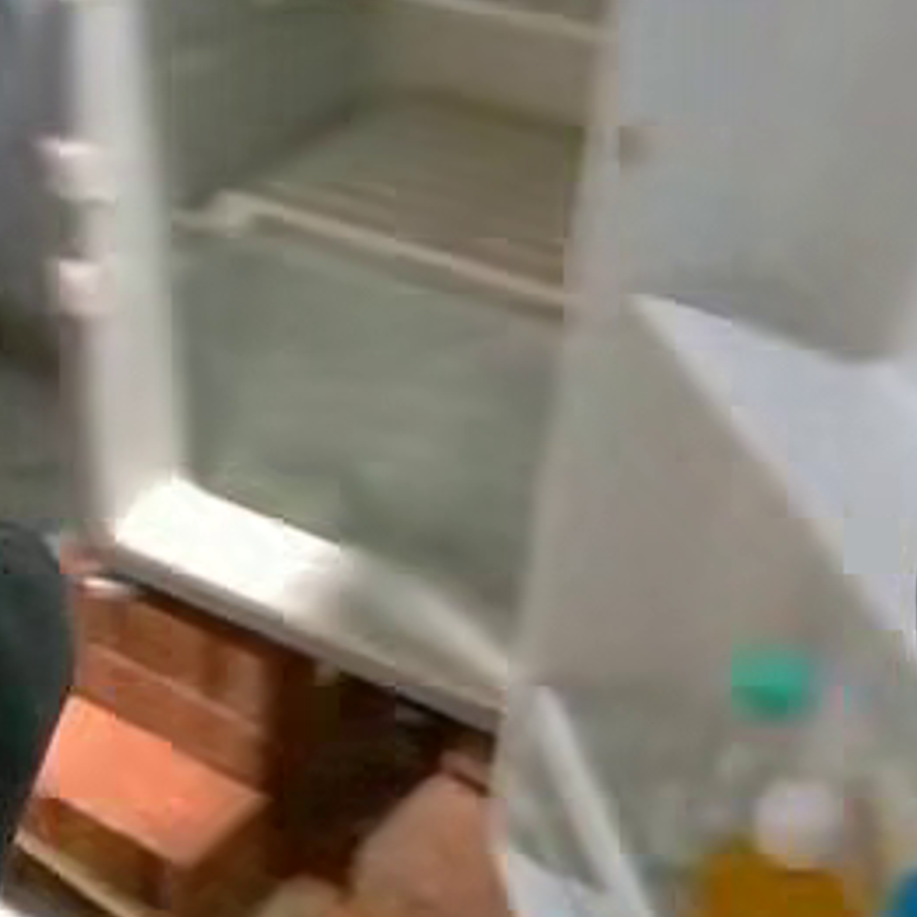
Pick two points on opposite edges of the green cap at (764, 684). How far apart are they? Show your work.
Real size ~ 3.5 cm
Edge pixels: (729, 684), (817, 684)
Apparent size = 817 - 729 = 88 px
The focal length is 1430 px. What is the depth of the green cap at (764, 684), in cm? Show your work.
Distance from the camera = focal length * real size / apparent size = 1430 * 3.5 / 88 = 56.9 cm
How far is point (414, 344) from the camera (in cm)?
88.9
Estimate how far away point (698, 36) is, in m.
0.510
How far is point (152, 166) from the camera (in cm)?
87.7
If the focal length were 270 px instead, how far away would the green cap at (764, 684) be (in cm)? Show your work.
Distance from the camera = focal length * real size / apparent size = 270 * 3.5 / 88 = 10.7 cm
